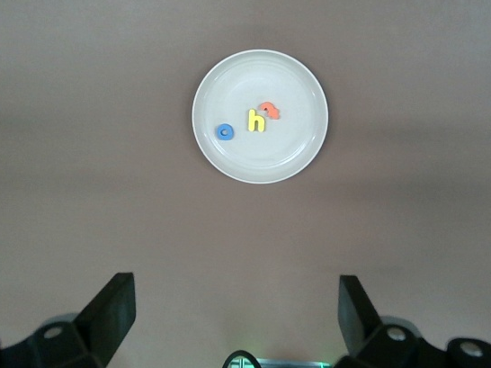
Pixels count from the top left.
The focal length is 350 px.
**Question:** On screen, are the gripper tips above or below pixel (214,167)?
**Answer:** The gripper tips appear below pixel (214,167) in the picture.

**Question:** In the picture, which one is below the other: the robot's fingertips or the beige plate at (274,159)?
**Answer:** In the picture, the robot's fingertips are below the beige plate at (274,159).

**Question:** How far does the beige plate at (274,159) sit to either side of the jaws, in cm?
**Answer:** Roughly 3.3 centimetres to the right for the beige plate at (274,159).

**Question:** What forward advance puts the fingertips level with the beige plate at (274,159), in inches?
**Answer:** Something like 15.2 inches.

